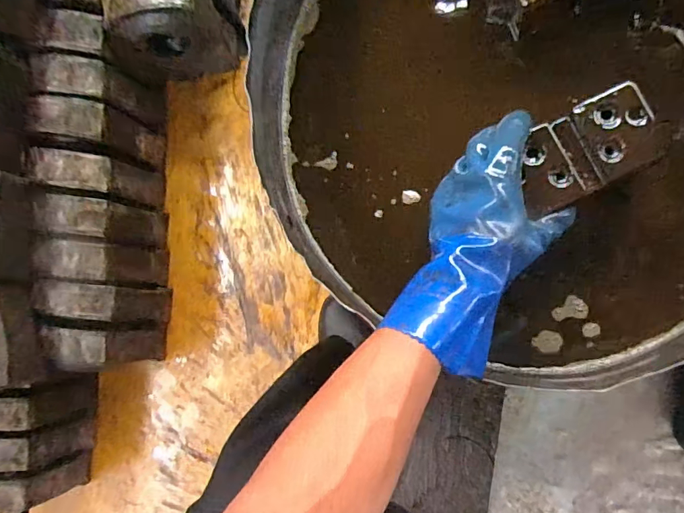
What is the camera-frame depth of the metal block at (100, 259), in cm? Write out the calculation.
Edges: (33, 255), (167, 271)
Real size across the line of sight ≈ 25.7 cm
Size in the image = √((167 - 33)² + (271 - 255)²) = 135 px
Focal length ≈ 470 px
Depth = focal length × real size / size in the image = 470 × 25.7 / 135 = 89.5 cm
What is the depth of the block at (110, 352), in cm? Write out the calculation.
Edges: (45, 349), (165, 352)
Real size across the line of sight ≈ 23.1 cm
Size in the image = √((165 - 45)² + (352 - 349)²) = 120 px
Depth = focal length × real size / size in the image = 470 × 23.1 / 120 = 90.5 cm
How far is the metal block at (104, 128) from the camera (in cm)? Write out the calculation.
Edges: (30, 110), (165, 146)
Real size across the line of sight ≈ 25.7 cm
Size in the image = √((165 - 30)² + (146 - 110)²) = 140 px
Depth = focal length × real size / size in the image = 470 × 25.7 / 140 = 86.3 cm
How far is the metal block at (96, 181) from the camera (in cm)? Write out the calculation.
Edges: (27, 161), (165, 189)
Real size across the line of sight ≈ 26.5 cm
Size in the image = √((165 - 27)² + (189 - 161)²) = 141 px
Depth = focal length × real size / size in the image = 470 × 26.5 / 141 = 88.3 cm
